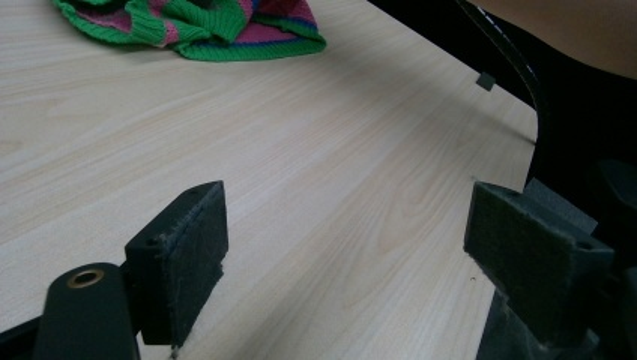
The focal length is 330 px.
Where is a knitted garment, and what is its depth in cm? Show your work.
Position in the image: (215, 30)
Edges: (81, 30), (317, 30)
Apparent size = 317 - 81 = 236 px
True size ~ 19.7 cm
Distance from the camera = focal length * true size / apparent size = 330 * 19.7 / 236 = 27.5 cm
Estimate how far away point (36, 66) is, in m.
0.19
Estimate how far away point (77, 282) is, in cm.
6.4
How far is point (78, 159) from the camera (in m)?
0.16
